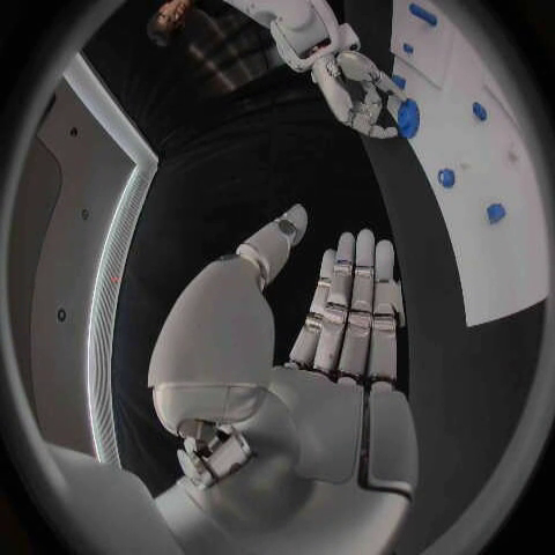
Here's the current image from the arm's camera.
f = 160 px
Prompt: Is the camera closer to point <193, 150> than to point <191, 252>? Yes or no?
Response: No.

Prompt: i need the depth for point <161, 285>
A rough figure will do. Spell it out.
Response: Sixty-nine centimetres.

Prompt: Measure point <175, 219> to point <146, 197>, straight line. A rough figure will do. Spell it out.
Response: Fifty-seven centimetres.

